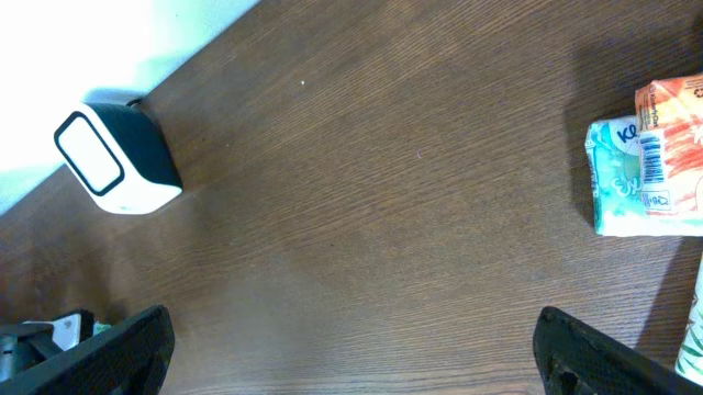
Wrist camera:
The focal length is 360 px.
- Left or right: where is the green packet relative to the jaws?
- right
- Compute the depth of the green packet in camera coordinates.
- 220 millimeters
